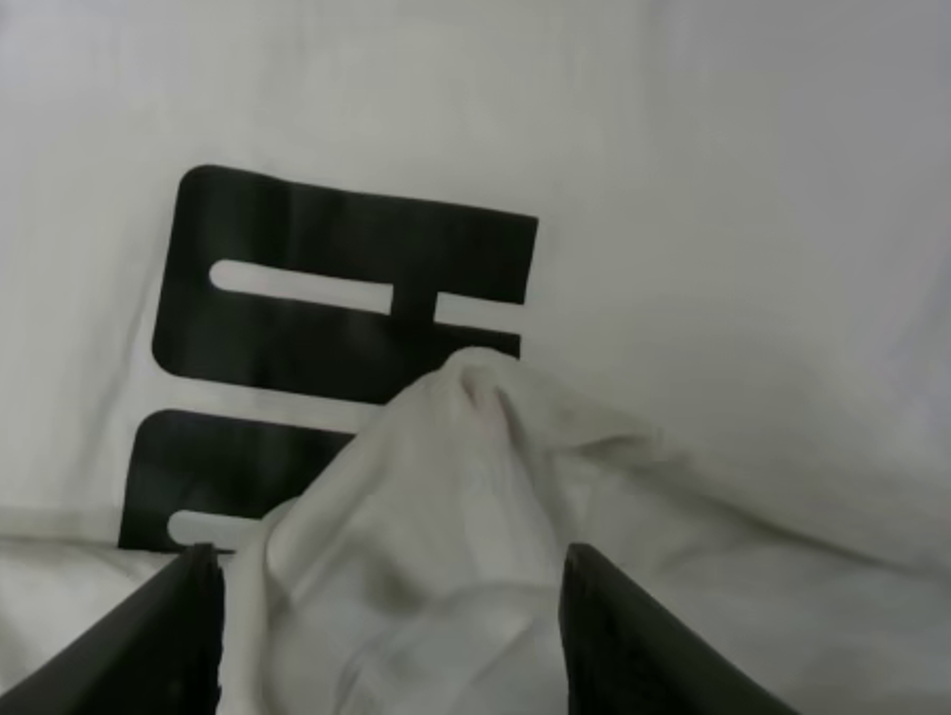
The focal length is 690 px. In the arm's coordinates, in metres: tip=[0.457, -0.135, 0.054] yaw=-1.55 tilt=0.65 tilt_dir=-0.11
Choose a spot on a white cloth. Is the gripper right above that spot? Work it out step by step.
White cloth: pixel (394, 576)
Going straight down, the gripper lands at: (369, 539)
Error right in the picture ≈ 0.005 m
Error up in the picture ≈ -0.008 m
Picture right, in the arm's axes = (cos(yaw), sin(yaw)) = (cos(-1.55), sin(-1.55)) = (0.021, -1.000)
Picture up, in the arm's axes = (-sin(yaw), cos(yaw)) = (1.000, 0.021)
Move = error right × picture right + error up × picture up = 0.005 × (0.021, -1.000) + (-0.008) × (1.000, 0.021) = (-0.008, -0.005) m
Goal = tip + move = (0.457, -0.135) + (-0.008, -0.005) = (0.449, -0.140) m
Length of the move = √((-0.008)² + (-0.005)²) = 0.009 m
Lined up (within 0.02 m)? 0.009 < 0.02, so yes
